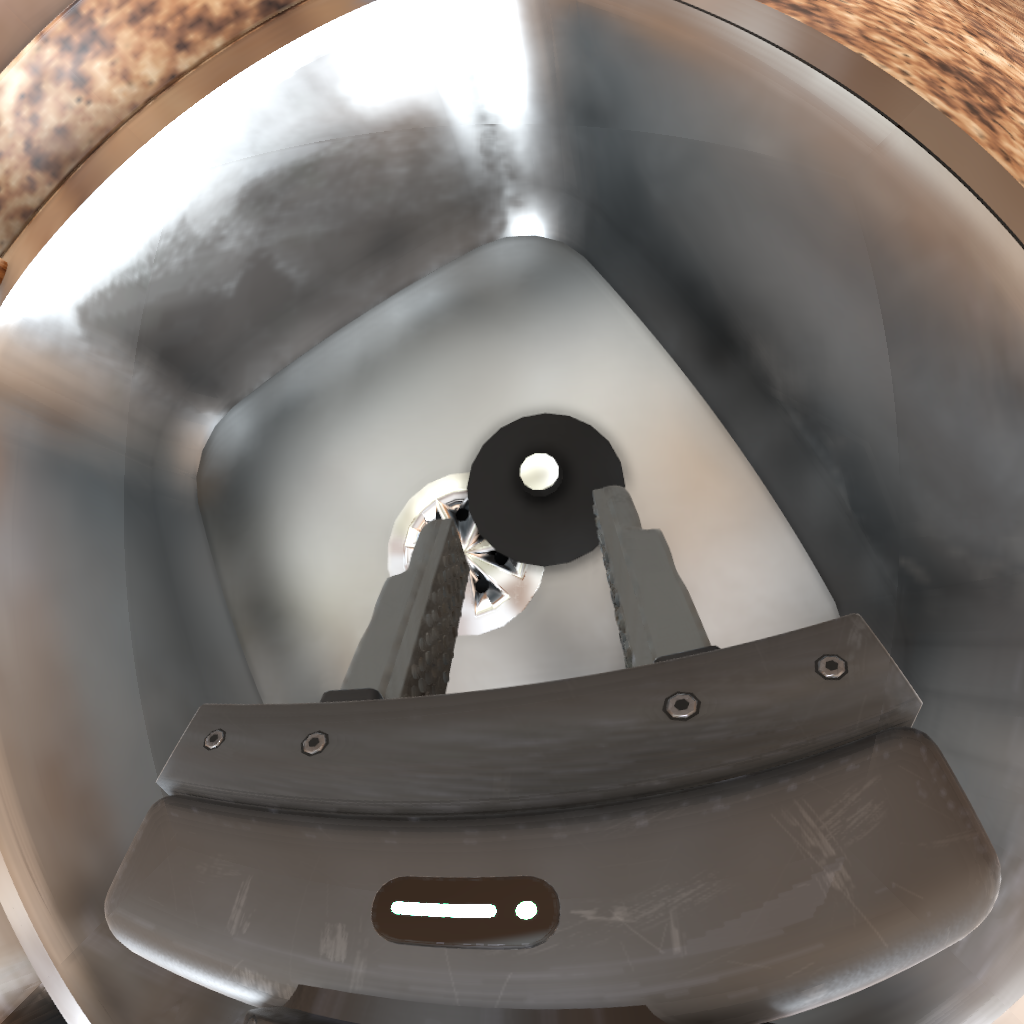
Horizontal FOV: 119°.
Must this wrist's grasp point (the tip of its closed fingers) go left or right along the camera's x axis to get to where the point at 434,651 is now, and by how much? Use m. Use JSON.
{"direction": "left", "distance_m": 0.023}

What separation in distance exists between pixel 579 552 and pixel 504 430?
0.076 m

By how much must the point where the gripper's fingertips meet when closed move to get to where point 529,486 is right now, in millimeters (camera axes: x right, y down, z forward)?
(3, -18, 73)

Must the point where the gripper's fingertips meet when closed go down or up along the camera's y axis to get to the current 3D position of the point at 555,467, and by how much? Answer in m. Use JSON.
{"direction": "up", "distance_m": 0.026}

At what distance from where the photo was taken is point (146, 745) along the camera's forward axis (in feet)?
0.555

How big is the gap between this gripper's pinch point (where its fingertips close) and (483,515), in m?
0.099

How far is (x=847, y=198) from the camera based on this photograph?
0.101 metres

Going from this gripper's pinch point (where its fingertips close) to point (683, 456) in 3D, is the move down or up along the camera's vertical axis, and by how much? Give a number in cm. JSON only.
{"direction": "up", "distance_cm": 3.4}

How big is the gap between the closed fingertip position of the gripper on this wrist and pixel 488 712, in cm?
9.3

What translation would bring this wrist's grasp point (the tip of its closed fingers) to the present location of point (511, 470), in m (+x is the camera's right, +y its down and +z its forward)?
(-0.005, -0.027, 0.096)

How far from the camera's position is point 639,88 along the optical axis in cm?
14.6

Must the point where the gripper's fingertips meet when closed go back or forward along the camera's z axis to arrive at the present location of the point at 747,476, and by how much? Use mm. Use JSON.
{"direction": "forward", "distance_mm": 78}

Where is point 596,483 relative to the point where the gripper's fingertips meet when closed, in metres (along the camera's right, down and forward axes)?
(0.037, -0.020, 0.089)

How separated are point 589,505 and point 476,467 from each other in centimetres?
6.2

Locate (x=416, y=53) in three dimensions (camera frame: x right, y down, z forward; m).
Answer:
(-0.047, -0.227, 0.167)

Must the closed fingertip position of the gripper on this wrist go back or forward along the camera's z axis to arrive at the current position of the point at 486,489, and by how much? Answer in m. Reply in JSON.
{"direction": "forward", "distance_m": 0.099}

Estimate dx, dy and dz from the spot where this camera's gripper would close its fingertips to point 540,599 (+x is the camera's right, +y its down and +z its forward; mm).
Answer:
(9, 37, 88)

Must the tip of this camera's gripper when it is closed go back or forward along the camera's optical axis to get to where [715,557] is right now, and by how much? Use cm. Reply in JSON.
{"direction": "forward", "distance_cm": 7.7}

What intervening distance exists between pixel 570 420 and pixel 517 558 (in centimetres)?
7.7

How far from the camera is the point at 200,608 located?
0.252m
